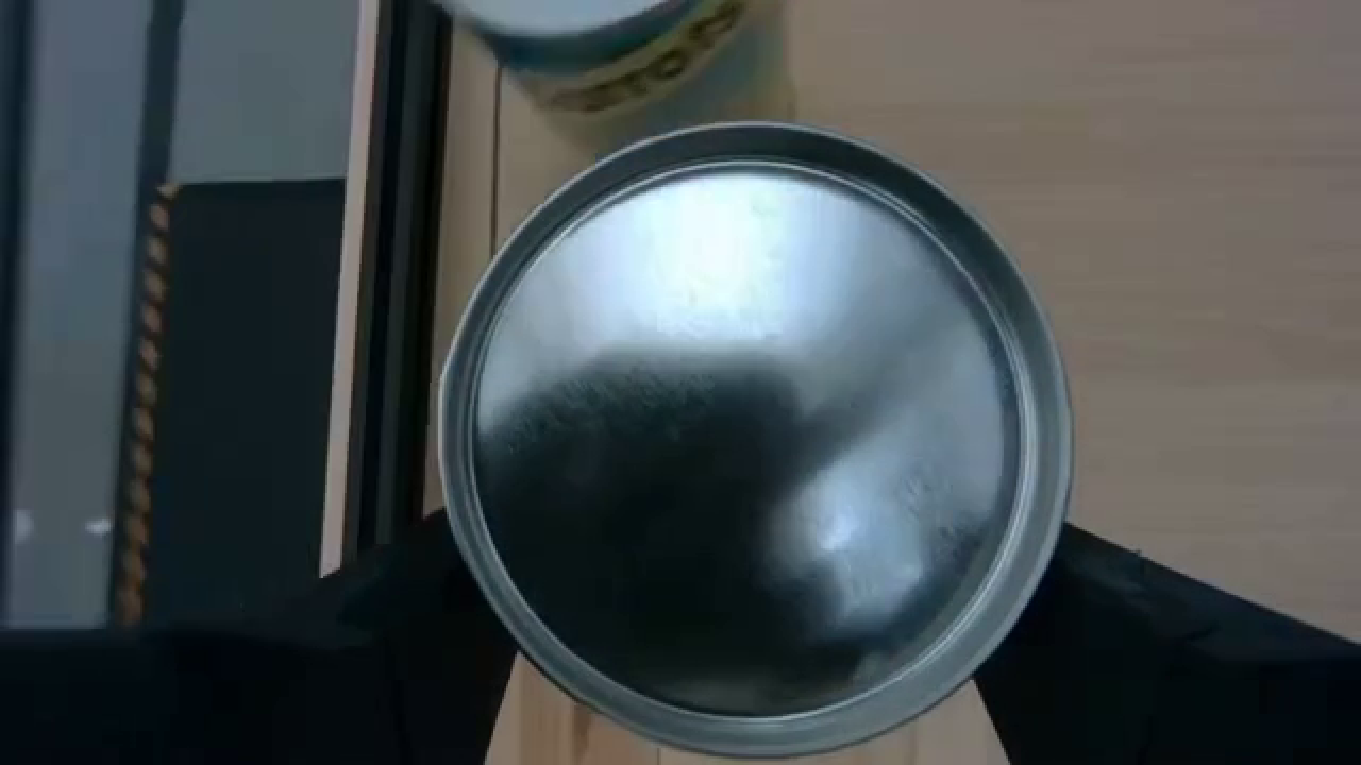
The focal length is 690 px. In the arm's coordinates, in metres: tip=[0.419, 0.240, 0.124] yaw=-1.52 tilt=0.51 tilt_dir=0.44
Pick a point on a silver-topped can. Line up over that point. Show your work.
Silver-topped can: at (755, 428)
Spot straight below the gripper: (749, 509)
Error right in the picture ≈ 0.005 m
Error up in the picture ≈ 0.011 m
Picture right, in the arm's axes = (cos(yaw), sin(yaw)) = (cos(-1.52), sin(-1.52)) = (0.051, -0.999)
Picture up, in the arm's axes = (-sin(yaw), cos(yaw)) = (0.999, 0.051)
Move = error right × picture right + error up × picture up = 0.005 × (0.051, -0.999) + 0.011 × (0.999, 0.051) = (0.011, -0.004) m
Target = tip + move = (0.419, 0.240) + (0.011, -0.004) = (0.430, 0.236) m
Length of the move = √(0.011² + (-0.004)²) = 0.012 m
Lined up before the move (within 0.02 m)? 0.012 < 0.02, so yes
